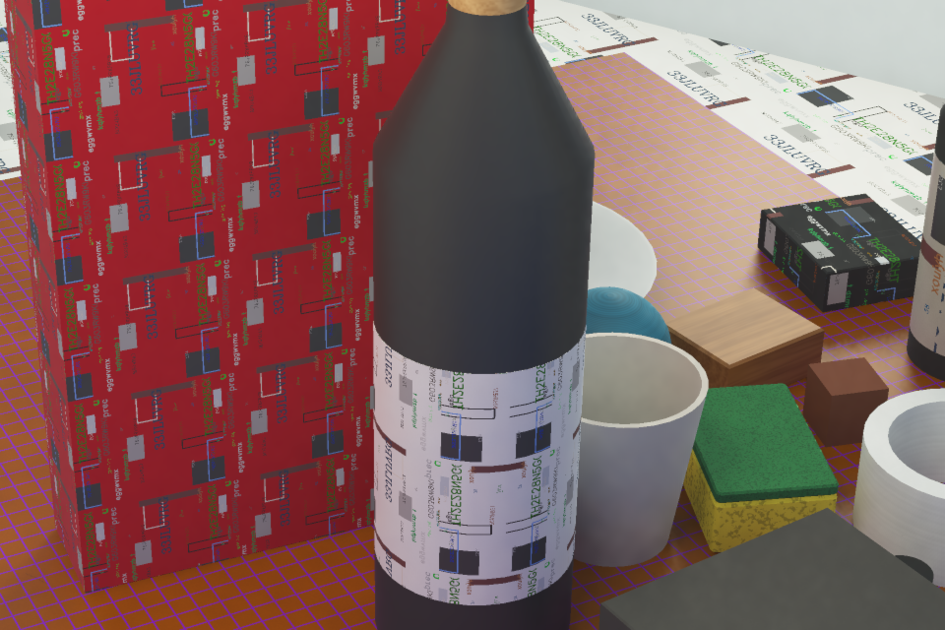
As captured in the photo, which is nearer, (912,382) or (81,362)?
(81,362)

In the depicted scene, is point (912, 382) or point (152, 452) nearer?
point (152, 452)

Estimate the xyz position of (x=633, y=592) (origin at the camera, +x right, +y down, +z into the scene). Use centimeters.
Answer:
(6.8, 11.7, 90.6)

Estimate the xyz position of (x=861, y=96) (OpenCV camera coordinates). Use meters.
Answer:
(0.683, -0.383, 3.751)

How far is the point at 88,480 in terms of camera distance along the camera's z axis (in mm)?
941

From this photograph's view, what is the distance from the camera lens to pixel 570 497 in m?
0.907

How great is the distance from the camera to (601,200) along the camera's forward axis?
1.319m

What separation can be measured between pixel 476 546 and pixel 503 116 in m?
0.190

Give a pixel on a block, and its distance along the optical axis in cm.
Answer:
[748,341], 112.0 cm

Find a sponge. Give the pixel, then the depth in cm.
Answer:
(754, 466), 100.7 cm

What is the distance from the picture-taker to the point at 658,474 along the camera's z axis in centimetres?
96.5

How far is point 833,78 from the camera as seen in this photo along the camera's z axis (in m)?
3.818

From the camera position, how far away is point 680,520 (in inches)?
40.49

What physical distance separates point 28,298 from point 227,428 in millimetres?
286

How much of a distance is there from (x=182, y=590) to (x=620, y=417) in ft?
0.732

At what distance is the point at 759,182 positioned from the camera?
134.4 cm

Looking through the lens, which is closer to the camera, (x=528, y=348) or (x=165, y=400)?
(x=528, y=348)

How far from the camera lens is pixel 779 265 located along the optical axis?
1245mm

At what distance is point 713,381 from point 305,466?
24.0 centimetres
